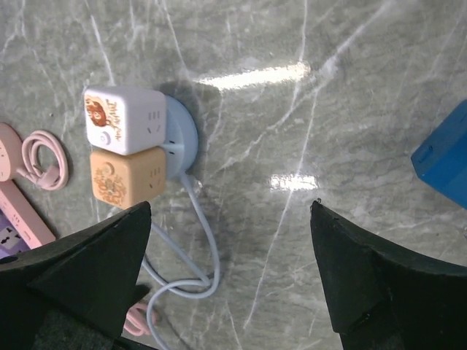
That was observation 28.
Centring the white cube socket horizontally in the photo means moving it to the right.
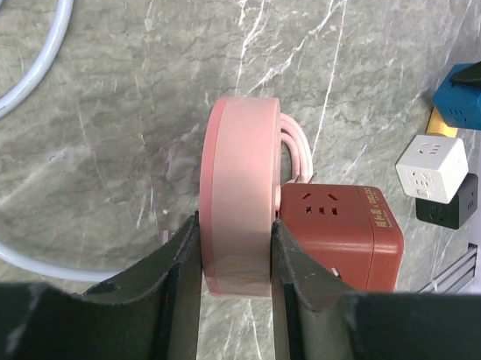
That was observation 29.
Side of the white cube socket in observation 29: right.
